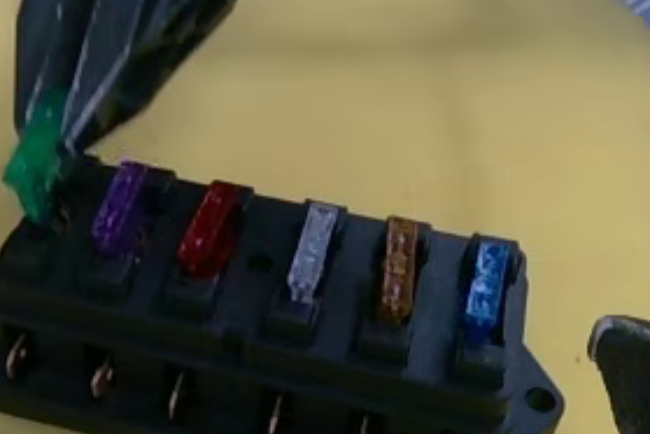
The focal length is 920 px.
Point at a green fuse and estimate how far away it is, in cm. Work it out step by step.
Location: (33, 173)
Opposite edges: (24, 212), (49, 89)
Apparent size = sqrt((49 - 24)^2 + (212 - 89)^2) = 126 px
Physical size: about 2.0 cm
Distance from the camera = focal length * physical size / apparent size = 920 * 2.0 / 126 = 14.6 cm
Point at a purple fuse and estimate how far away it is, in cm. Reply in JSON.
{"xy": [119, 218], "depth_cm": 15.1}
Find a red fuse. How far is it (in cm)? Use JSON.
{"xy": [208, 243], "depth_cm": 15.0}
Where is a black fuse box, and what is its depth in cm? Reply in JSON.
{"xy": [327, 400], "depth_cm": 14.5}
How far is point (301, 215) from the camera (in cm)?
16.0
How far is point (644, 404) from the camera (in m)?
0.093
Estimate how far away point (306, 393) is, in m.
0.145
